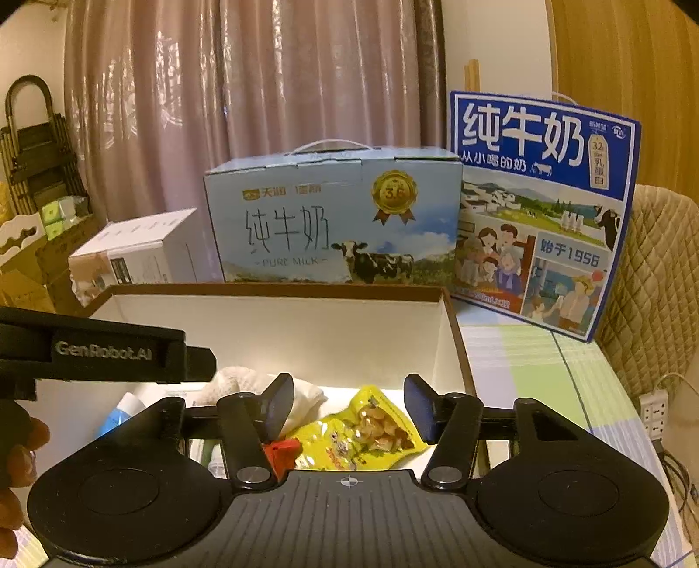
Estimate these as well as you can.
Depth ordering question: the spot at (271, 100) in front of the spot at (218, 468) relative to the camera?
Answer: No
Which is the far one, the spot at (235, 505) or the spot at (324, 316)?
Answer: The spot at (324, 316)
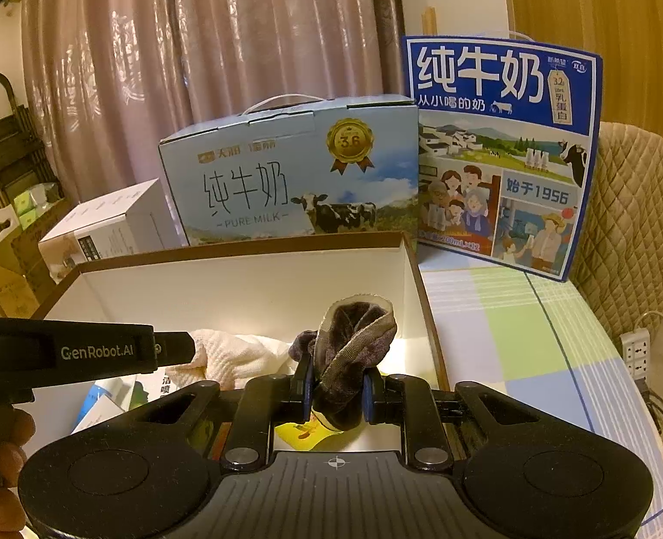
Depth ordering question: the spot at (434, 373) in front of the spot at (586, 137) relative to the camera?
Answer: Yes
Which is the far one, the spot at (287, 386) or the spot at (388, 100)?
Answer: The spot at (388, 100)
